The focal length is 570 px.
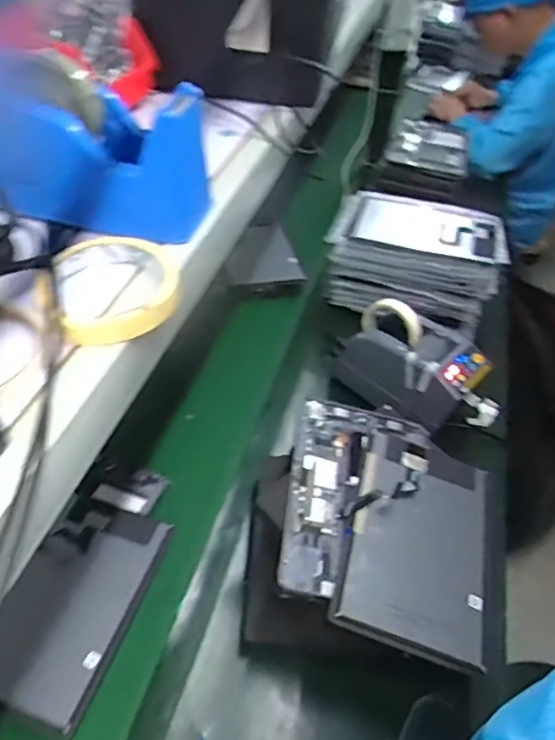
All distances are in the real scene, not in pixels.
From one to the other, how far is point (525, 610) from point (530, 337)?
814mm

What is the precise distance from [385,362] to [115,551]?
0.46 metres

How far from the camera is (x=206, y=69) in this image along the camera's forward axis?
1.963ft

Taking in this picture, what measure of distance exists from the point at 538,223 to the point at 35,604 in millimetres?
1724

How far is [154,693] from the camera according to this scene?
615 mm

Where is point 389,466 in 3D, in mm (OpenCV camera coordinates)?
(134, 115, 679)

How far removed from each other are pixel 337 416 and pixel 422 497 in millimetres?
143

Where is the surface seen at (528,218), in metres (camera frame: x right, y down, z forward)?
(0.769, -0.463, 1.736)

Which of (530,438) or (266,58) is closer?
(266,58)

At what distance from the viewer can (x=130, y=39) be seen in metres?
0.58

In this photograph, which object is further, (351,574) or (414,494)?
(414,494)

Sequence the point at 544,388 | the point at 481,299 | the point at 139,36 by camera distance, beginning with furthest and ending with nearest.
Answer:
the point at 544,388
the point at 481,299
the point at 139,36

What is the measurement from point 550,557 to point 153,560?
4.215ft

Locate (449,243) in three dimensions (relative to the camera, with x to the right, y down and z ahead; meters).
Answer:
(0.307, -0.225, 1.009)

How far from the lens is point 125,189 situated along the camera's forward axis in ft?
1.32

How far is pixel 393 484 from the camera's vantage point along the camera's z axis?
658 mm

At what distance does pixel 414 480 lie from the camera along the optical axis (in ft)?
2.20

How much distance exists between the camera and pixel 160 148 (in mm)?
387

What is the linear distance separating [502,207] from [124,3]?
1402 mm

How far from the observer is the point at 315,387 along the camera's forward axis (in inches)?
37.98

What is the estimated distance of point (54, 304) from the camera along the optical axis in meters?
0.34

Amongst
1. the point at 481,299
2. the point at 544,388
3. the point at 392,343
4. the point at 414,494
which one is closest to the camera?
the point at 414,494

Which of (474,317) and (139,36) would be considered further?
(474,317)
